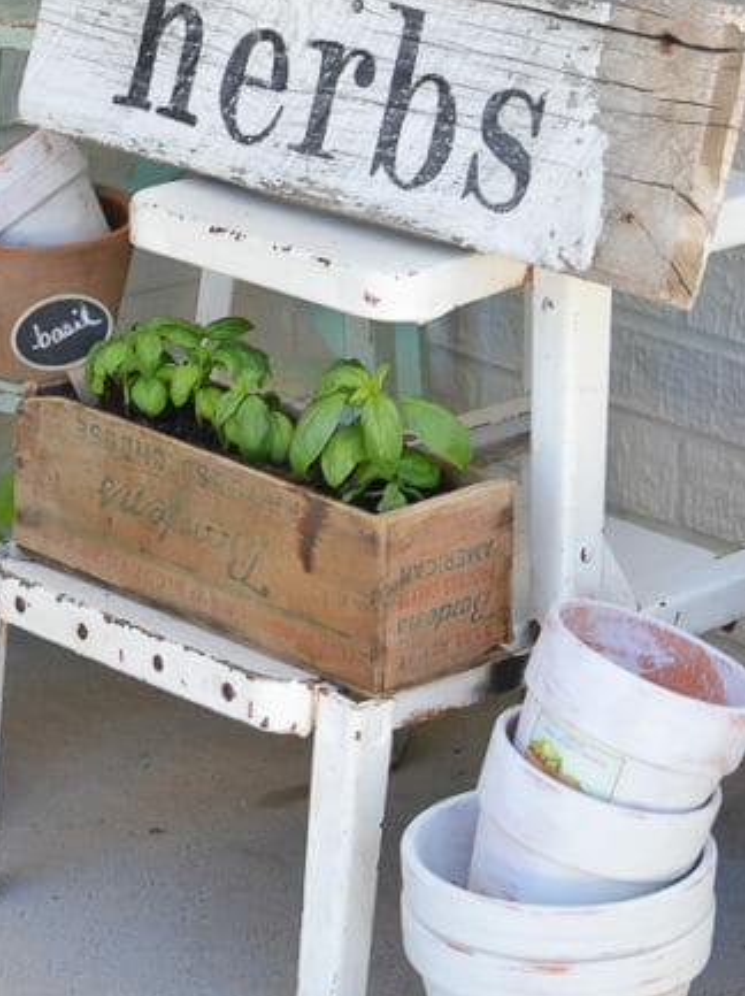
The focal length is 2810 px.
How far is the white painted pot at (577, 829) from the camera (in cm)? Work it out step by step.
Edges: (476, 806), (720, 806)
Physical span ≈ 17.5 cm
Span in pixels = 720 - 476 = 244 px
Distance from the camera = focal length × physical span / span in pixels = 2810 × 17.5 / 244 = 201.5 cm
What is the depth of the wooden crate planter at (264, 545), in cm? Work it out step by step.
Edges: (14, 510), (511, 602)
Physical span ≈ 39.0 cm
Span in pixels = √((511 - 14)² + (602 - 510)²) = 505 px
Distance from the camera = focal length × physical span / span in pixels = 2810 × 39.0 / 505 = 217.0 cm
